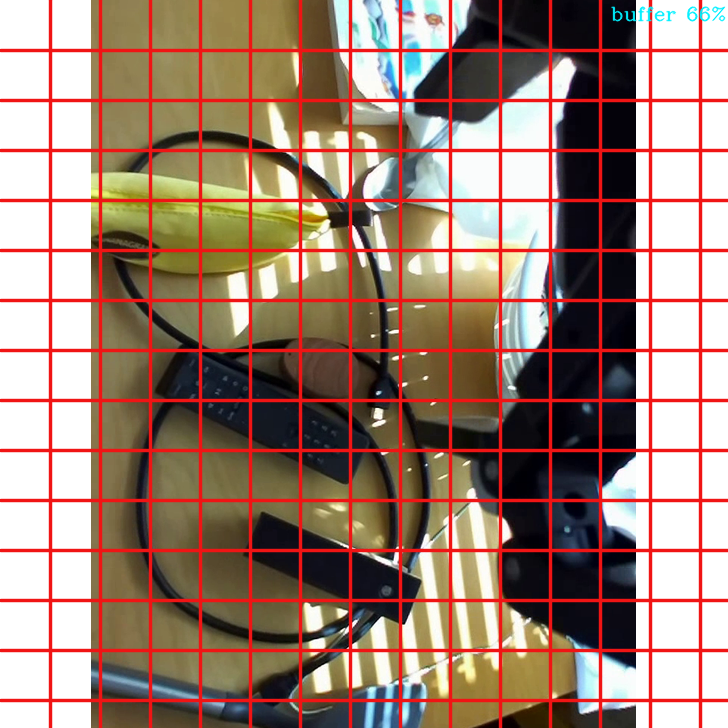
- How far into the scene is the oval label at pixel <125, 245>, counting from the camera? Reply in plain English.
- 45.3 centimetres or so.
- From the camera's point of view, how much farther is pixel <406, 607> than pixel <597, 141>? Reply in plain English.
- by 35.1 centimetres
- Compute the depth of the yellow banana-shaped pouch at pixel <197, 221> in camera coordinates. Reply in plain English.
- The camera is 44.4 centimetres from the yellow banana-shaped pouch at pixel <197, 221>.
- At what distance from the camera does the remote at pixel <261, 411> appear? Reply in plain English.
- It's 47.3 centimetres away.
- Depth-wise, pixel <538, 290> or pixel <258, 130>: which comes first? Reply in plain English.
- Closer: pixel <538, 290>
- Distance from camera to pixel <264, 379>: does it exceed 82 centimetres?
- no
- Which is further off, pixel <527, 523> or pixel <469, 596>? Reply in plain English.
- Pixel <469, 596> is the more distant one.
